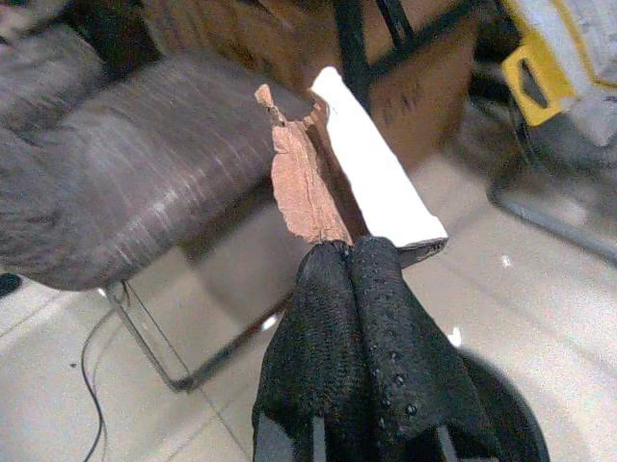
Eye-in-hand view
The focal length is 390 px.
Query: Can you see whether the spot at pixel <355, 177> or the spot at pixel <401, 51> is farther from the camera?
Result: the spot at pixel <401, 51>
Query: Estimate how far from the lens the spot at pixel <184, 389> is.
Result: 30.5 inches
Query: Distance of the spot at pixel <178, 96> relative to the spot at pixel <244, 13>?
Result: 7.0 inches
Query: I'm trying to figure out if the spot at pixel <244, 13> or the spot at pixel <18, 35> is closer to the camera. Which?
Result: the spot at pixel <244, 13>
